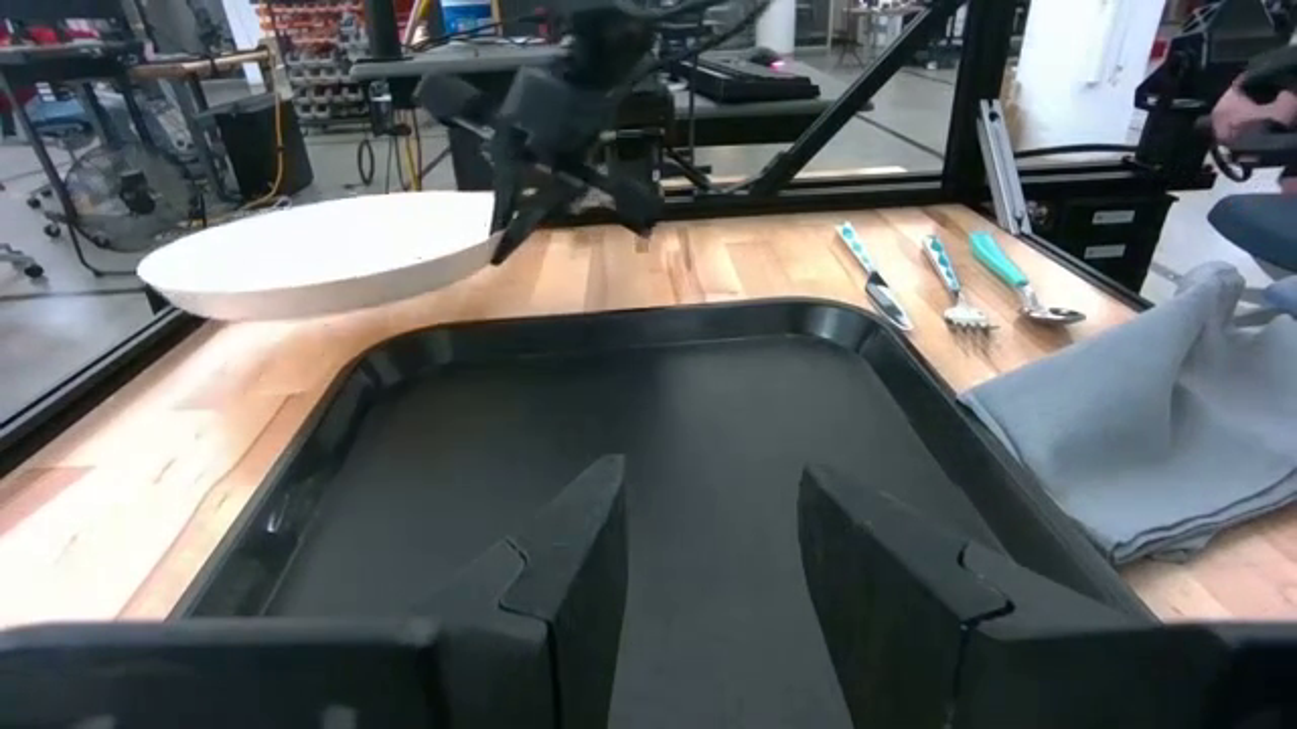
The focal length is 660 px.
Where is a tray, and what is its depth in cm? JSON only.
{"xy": [732, 391], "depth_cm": 39.7}
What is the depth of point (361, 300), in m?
0.40
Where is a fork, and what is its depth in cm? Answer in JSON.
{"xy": [965, 316], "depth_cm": 48.0}
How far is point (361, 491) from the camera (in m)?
0.33
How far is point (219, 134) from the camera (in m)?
3.50
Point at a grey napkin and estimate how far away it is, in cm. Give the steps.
Position in the image: (1146, 418)
Edge pixels: (1113, 330), (1220, 529)
Size in the image = sqrt((1220 - 1113)^2 + (529 - 330)^2) = 226 px
Real size ≈ 10.0 cm
Distance from the camera = focal length * real size / size in the image = 660 * 10.0 / 226 = 29.2 cm
